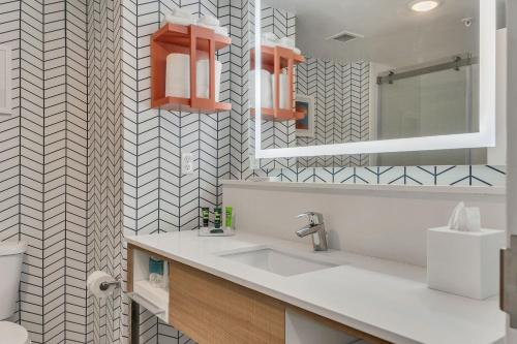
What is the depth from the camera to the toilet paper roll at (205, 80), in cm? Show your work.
Edge pixels: (207, 59), (205, 98)
True size across the view ≈ 18.0 cm
Size in the image = √((207 − 205)² + (98 − 59)²) = 39 px
Focal length ≈ 400 px
Distance = focal length × true size ÷ size in the image = 400 × 18.0 ÷ 39 = 184.6 cm
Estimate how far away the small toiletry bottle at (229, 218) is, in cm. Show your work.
Edge pixels: (228, 205), (228, 228)
True size across the view ≈ 10.9 cm
Size in the image = 228 − 205 = 23 px
Distance = focal length × true size ÷ size in the image = 400 × 10.9 ÷ 23 = 189.6 cm
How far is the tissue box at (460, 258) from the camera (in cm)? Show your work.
Edge pixels: (426, 263), (499, 263)
True size across the view ≈ 16.9 cm
Size in the image = 499 − 426 = 73 px
Distance = focal length × true size ÷ size in the image = 400 × 16.9 ÷ 73 = 92.6 cm
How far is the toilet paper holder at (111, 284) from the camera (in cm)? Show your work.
Edge pixels: (99, 287), (120, 282)
True size across the view ≈ 10.3 cm
Size in the image = √((120 − 99)² + (287 − 282)²) = 22 px
Distance = focal length × true size ÷ size in the image = 400 × 10.3 ÷ 22 = 187.3 cm
